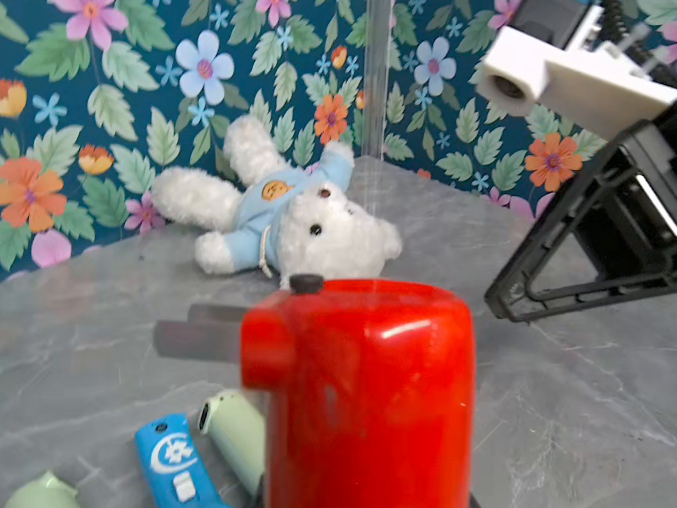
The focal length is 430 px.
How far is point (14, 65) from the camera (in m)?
0.449
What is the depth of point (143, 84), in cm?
54.7
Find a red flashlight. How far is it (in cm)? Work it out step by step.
Pixel: (359, 352)
Edges: (266, 463), (469, 463)
Span in the image = 469 - 266 = 203 px
True span: about 3.2 cm
Distance from the camera = focal length * true span / span in the image = 430 * 3.2 / 203 = 6.8 cm
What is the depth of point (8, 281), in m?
0.496
